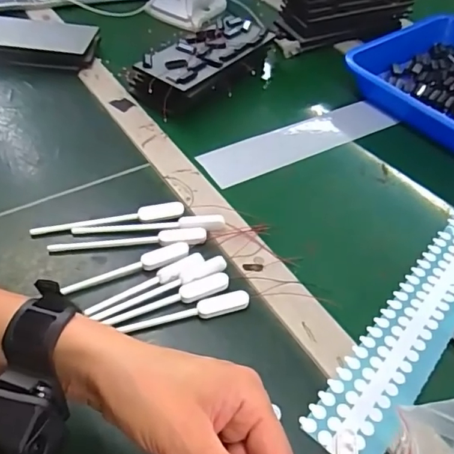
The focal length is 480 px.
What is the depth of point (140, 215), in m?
0.464
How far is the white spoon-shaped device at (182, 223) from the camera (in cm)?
46.4
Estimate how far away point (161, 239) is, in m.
0.447
